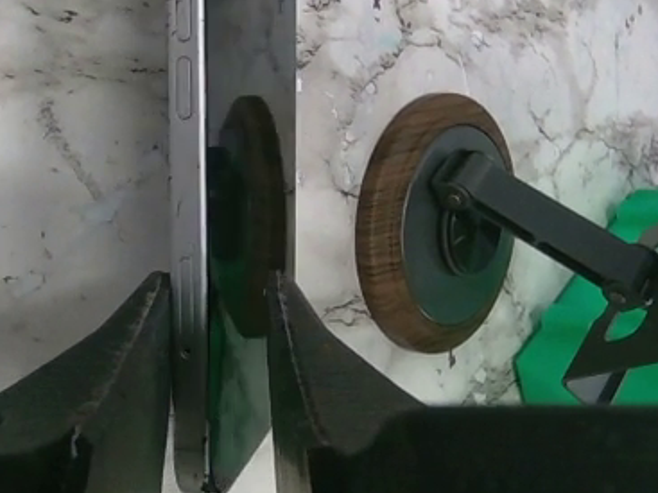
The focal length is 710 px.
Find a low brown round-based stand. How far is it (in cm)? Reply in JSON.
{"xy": [432, 262], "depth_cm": 23.9}
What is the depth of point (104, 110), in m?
0.164
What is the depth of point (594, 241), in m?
0.213
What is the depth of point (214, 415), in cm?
14.3
